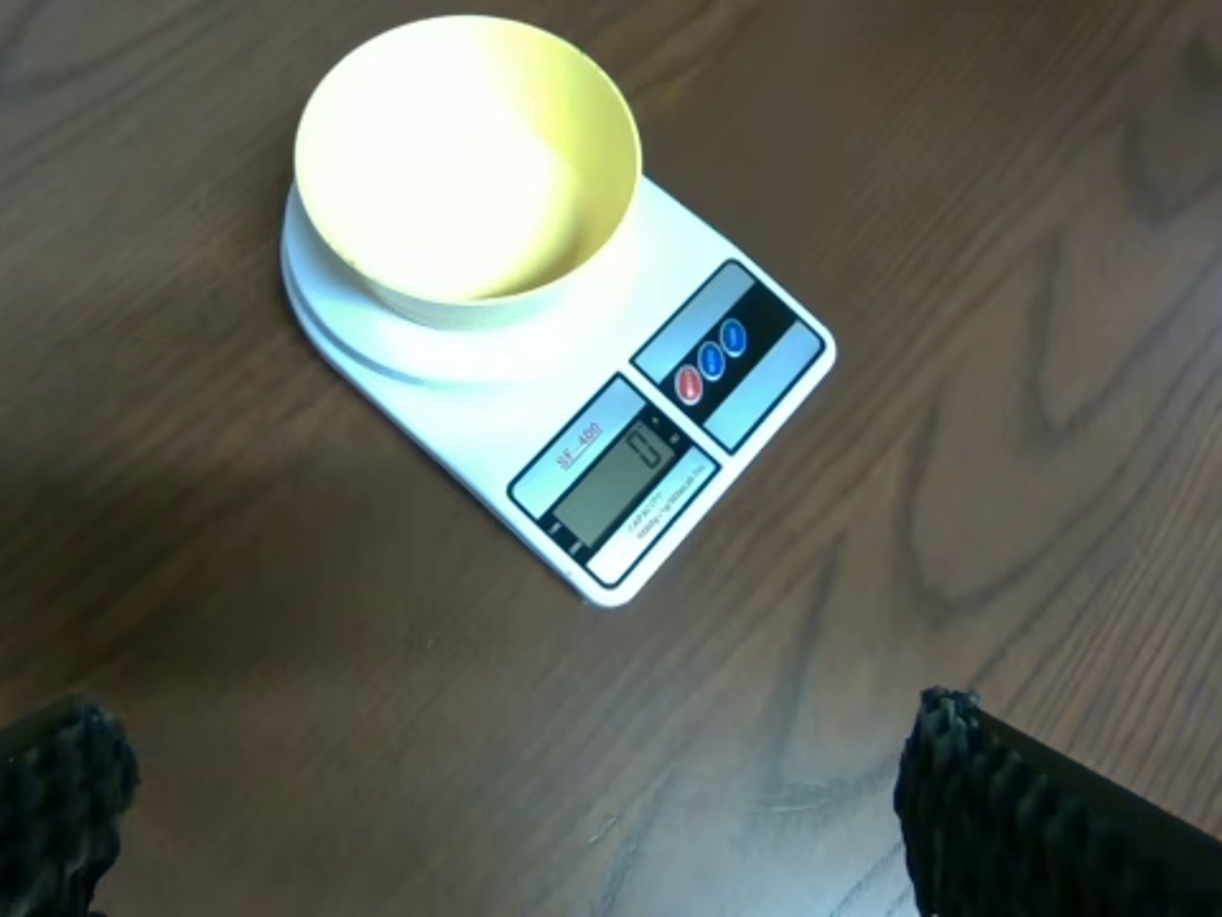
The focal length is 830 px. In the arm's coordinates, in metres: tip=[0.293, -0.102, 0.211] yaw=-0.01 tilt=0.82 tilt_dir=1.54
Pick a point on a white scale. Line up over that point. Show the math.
White scale: pixel (599, 411)
Going straight down, the gripper lands at: (507, 765)
Gap right in the picture ≈ 0.034 m
Gap up in the picture ≈ 0.129 m
Picture right, in the arm's axes = (cos(yaw), sin(yaw)) = (cos(-0.01), sin(-0.01)) = (1.000, -0.010)
Picture up, in the arm's axes = (-sin(yaw), cos(yaw)) = (0.010, 1.000)
Move = gap right × picture right + gap up × picture up = 0.034 × (1.000, -0.010) + 0.129 × (0.010, 1.000) = (0.035, 0.129) m
Goal = tip + move = (0.293, -0.102) + (0.035, 0.129) = (0.328, 0.027) m
Length of the move = √(0.035² + 0.129²) = 0.134 m
Lined up before moving (within 0.02 m)? 0.134 ≥ 0.02, so no
